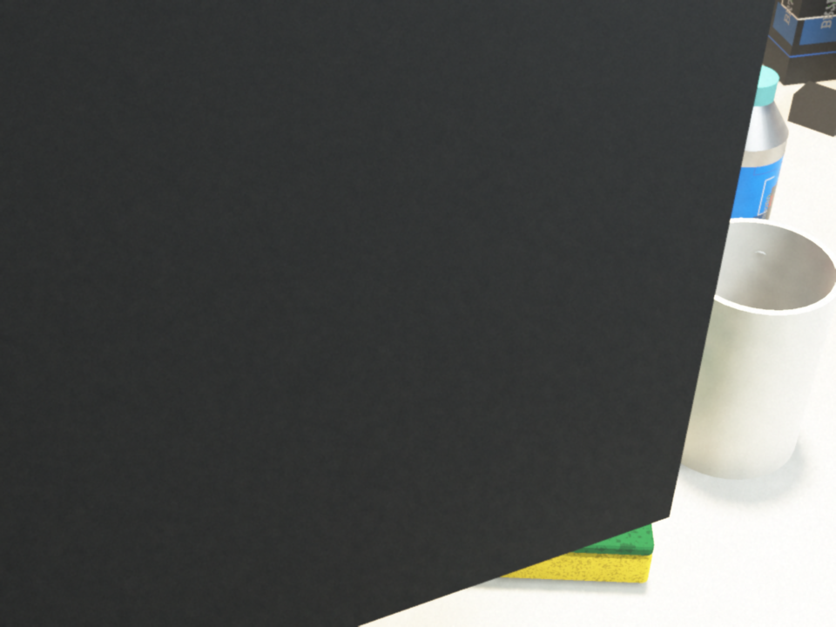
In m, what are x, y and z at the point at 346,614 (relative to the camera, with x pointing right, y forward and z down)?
(-0.027, 0.432, 0.112)

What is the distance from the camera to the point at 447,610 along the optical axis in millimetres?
546

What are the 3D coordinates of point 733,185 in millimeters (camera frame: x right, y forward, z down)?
(102, 376, -42)

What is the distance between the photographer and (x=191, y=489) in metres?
0.361

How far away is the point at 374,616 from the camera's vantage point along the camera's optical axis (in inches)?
17.31

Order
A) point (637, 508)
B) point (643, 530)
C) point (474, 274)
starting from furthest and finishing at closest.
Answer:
point (643, 530) > point (637, 508) > point (474, 274)

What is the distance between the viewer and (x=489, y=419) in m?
0.398

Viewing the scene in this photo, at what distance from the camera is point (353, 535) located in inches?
15.99

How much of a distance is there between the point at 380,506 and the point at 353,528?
0.040ft

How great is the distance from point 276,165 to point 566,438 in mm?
171

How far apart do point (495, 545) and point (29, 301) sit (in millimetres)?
216

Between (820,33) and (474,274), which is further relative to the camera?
(820,33)

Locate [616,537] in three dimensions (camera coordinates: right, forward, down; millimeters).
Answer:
(93, 545, 105)

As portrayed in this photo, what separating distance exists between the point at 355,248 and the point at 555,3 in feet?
0.284

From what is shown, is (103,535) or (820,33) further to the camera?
(820,33)

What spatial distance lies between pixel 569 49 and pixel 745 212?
0.449 m

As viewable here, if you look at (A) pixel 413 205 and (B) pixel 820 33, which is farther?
(B) pixel 820 33

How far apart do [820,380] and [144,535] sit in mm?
439

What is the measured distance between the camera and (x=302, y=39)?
284 millimetres

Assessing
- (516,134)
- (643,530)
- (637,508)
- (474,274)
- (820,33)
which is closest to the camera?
(516,134)

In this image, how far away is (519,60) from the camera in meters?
0.313

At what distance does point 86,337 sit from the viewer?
311 millimetres

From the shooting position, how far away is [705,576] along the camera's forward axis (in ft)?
1.841
